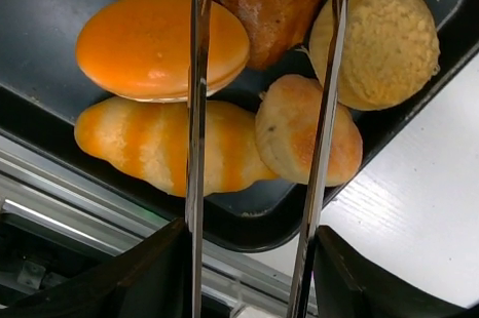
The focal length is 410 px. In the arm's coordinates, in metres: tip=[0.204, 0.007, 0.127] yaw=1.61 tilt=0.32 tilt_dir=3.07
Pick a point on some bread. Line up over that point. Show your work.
Bread: at (288, 116)
Spot straight below the gripper: (250, 122)
Gap right in the image: about 0.020 m
Gap up in the image: about 0.013 m
Image right, in the arm's axes = (cos(yaw), sin(yaw)) = (cos(1.61), sin(1.61)) = (-0.039, 0.999)
Image up, in the arm's axes = (-sin(yaw), cos(yaw)) = (-0.999, -0.039)
Move = gap right * image right + gap up * image up = 0.020 * (-0.039, 0.999) + 0.013 * (-0.999, -0.039) = (-0.014, 0.019) m
Target = tip + move = (0.204, 0.007) + (-0.014, 0.019) = (0.190, 0.026) m
Length of the move = sqrt((-0.014)^2 + 0.019^2) = 0.024 m
Lined up before moving (within 0.02 m)? 0.024 >= 0.02, so no
